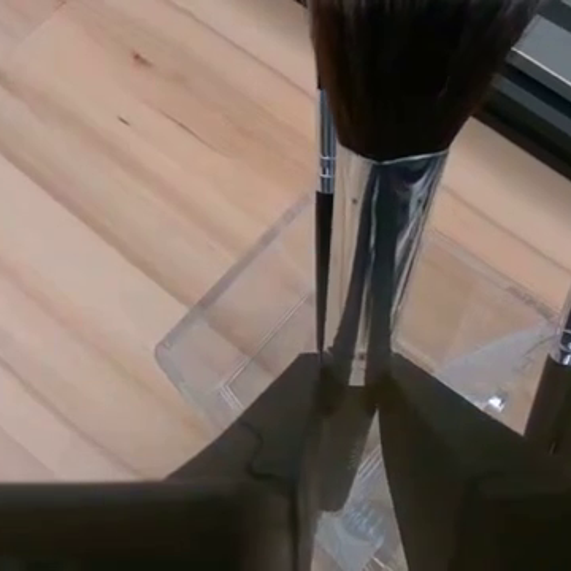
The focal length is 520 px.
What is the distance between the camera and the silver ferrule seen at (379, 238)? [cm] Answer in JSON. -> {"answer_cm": 8}
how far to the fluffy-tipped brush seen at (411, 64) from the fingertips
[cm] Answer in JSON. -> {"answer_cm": 7}
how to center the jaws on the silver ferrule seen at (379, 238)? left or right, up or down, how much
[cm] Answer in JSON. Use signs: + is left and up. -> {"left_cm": 0, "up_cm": 4}
